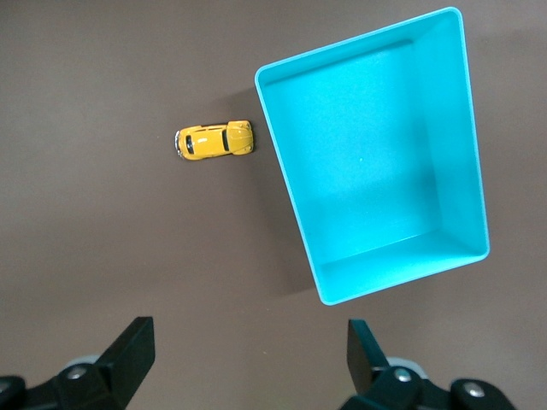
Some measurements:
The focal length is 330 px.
1. gripper to the yellow beetle car at (200, 141) move?? left right up down fwd back
8.9 centimetres to the left / 11.4 centimetres up / 30.4 centimetres forward
2. The turquoise bin at (369, 111): nearer than 78 centimetres to the end effector's fingertips? Write 1 for yes and 0 for no.
1
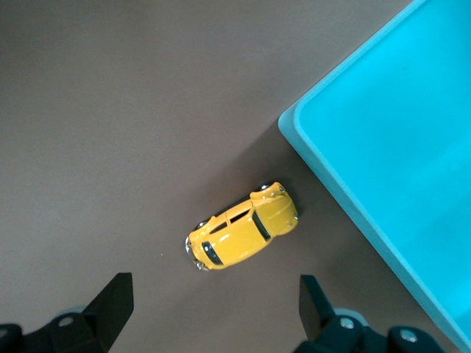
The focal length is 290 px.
3. gripper to the turquoise bin at (381, 129) move?? left right up down fwd back
15.2 centimetres to the right / 9.3 centimetres up / 12.0 centimetres forward
4. The yellow beetle car at (234, 234): nearer than 4.1 centimetres to the end effector's fingertips? Write 1 for yes and 0 for no.
0
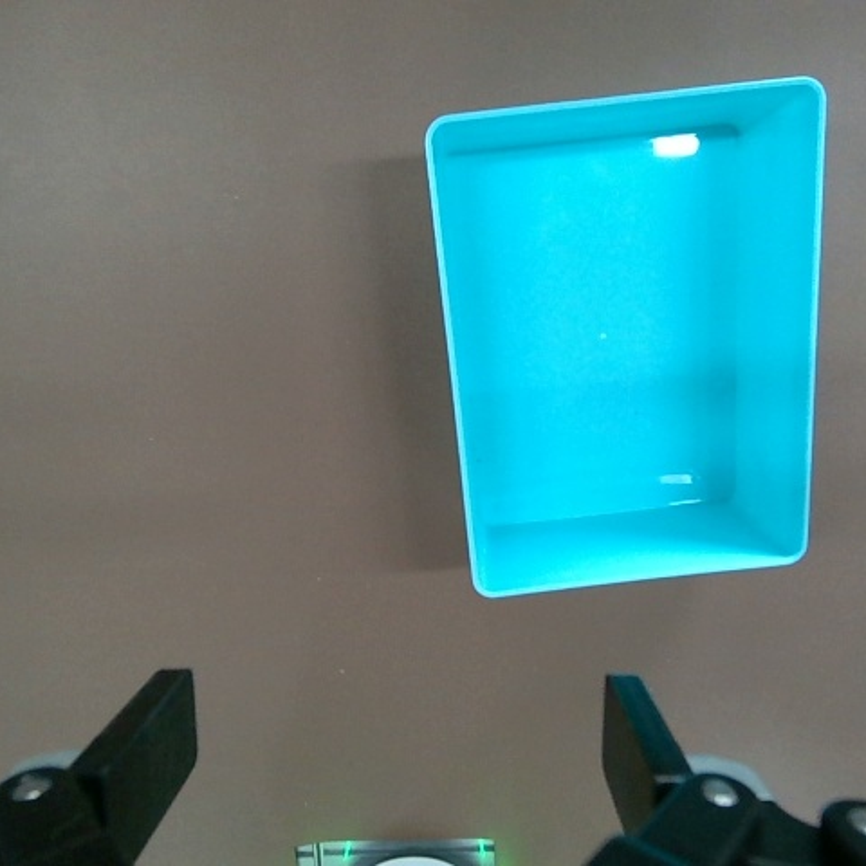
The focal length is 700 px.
5. gripper to the turquoise bin at (630, 239) move?? left right up down fwd back
15.0 centimetres to the right / 16.6 centimetres up / 38.6 centimetres forward
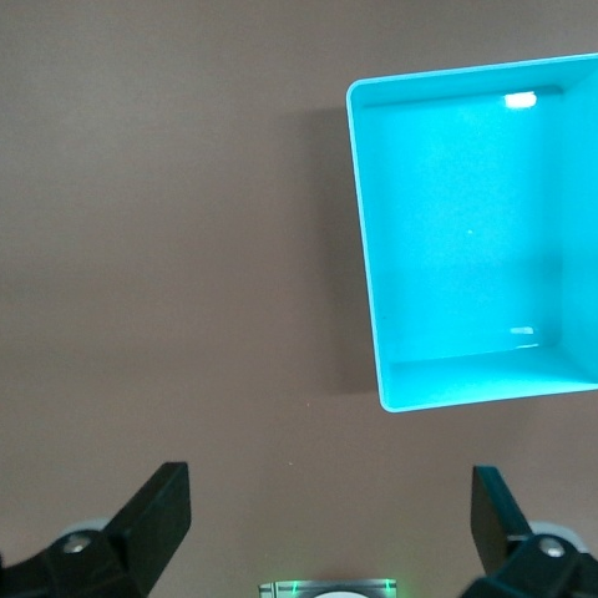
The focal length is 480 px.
6. gripper to the turquoise bin at (486, 165) move?? left right up down fwd back
14.6 centimetres to the right / 16.6 centimetres up / 38.6 centimetres forward
